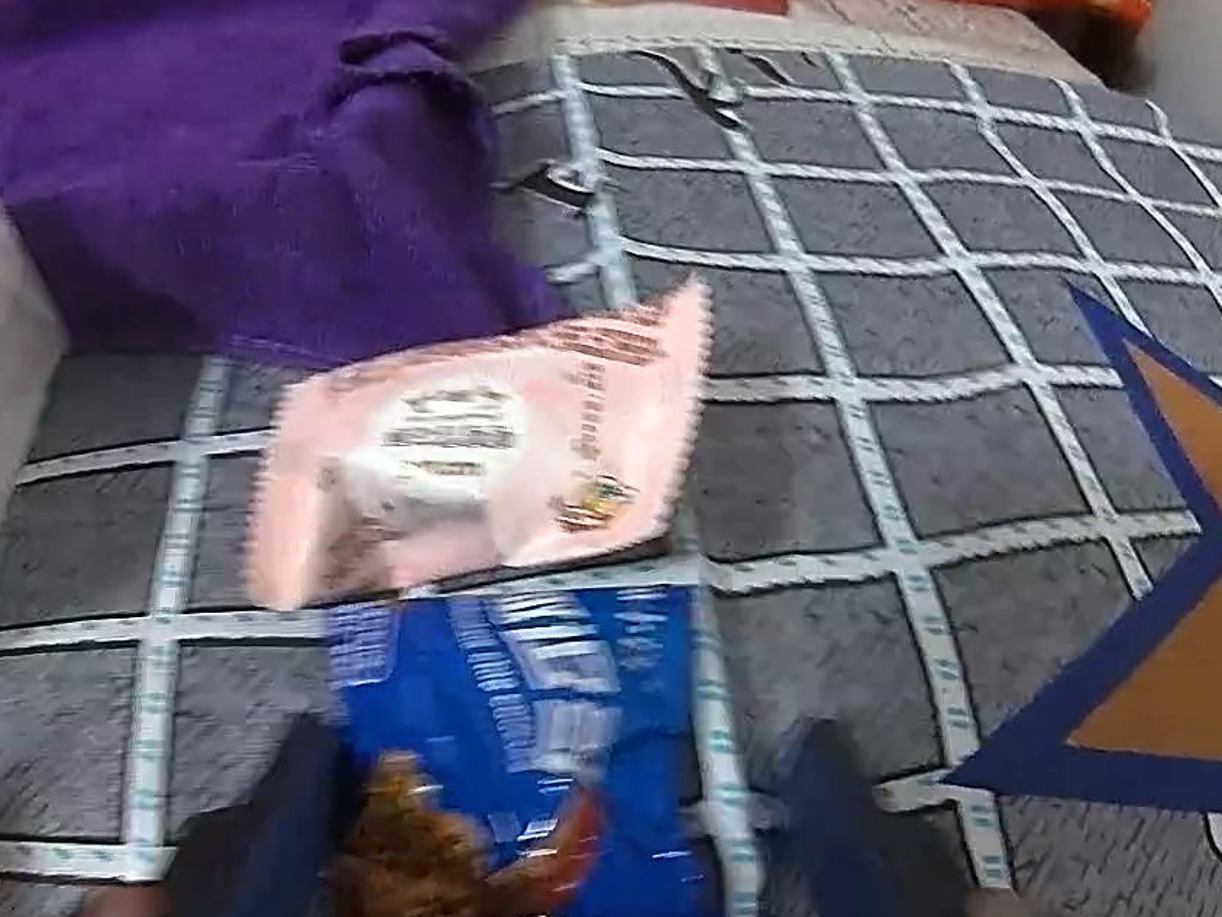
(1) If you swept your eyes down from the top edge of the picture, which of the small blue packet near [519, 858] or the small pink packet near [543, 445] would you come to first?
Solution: the small pink packet
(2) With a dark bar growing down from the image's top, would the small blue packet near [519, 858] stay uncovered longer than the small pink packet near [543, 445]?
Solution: yes
